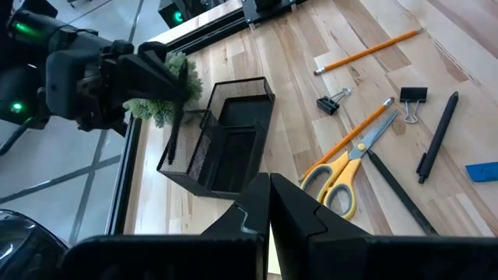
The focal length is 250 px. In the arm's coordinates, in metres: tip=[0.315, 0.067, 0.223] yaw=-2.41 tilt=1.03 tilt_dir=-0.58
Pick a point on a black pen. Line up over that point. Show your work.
Black pen: at (426, 163)
Spot straight below the gripper: (342, 270)
Error right in the image ~ 0.122 m
Error up in the image ~ 0.109 m
Image right, in the arm's axes = (cos(yaw), sin(yaw)) = (cos(-2.41), sin(-2.41)) = (-0.744, -0.668)
Image up, in the arm's axes = (-sin(yaw), cos(yaw)) = (0.668, -0.744)
Move = error right * image right + error up * image up = 0.122 * (-0.744, -0.668) + 0.109 * (0.668, -0.744) = (-0.018, -0.163) m
Target = tip + move = (0.315, 0.067) + (-0.018, -0.163) = (0.297, -0.096) m
Distance to move = sqrt((-0.018)**2 + (-0.163)**2) = 0.164 m
Lined up before the move (within 0.02 m)? 0.164 >= 0.02, so no
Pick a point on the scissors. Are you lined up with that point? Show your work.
Scissors: at (331, 177)
Spot straight below the gripper: (342, 270)
Error right in the image ~ 0.010 m (as if seen from straight overhead; perspective puts the point's pixel left of the landing spot)
Error up in the image ~ 0.112 m
Image right, in the arm's axes = (cos(yaw), sin(yaw)) = (cos(-2.41), sin(-2.41)) = (-0.744, -0.668)
Image up, in the arm's axes = (-sin(yaw), cos(yaw)) = (0.668, -0.744)
Move = error right * image right + error up * image up = 0.010 * (-0.744, -0.668) + 0.112 * (0.668, -0.744) = (0.067, -0.090) m
Target = tip + move = (0.315, 0.067) + (0.067, -0.090) = (0.382, -0.023) m
Distance to move = sqrt(0.067**2 + (-0.090)**2) = 0.112 m
Lined up (within 0.02 m)? 0.112 >= 0.02, so no
